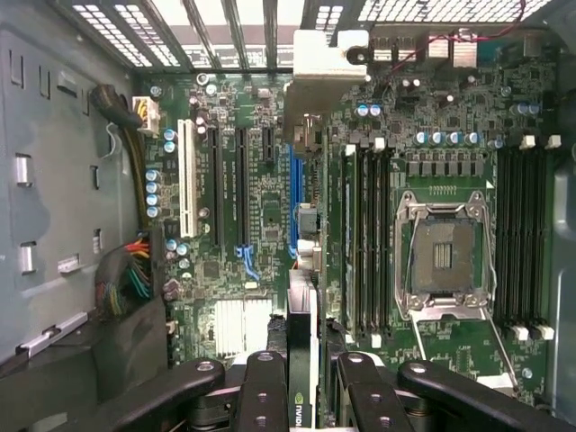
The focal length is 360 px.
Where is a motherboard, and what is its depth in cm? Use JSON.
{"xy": [436, 168], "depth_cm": 27.0}
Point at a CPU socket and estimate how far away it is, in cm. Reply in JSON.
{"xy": [445, 276], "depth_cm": 28.0}
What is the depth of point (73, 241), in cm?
18.9
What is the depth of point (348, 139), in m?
0.27
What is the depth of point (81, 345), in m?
0.16
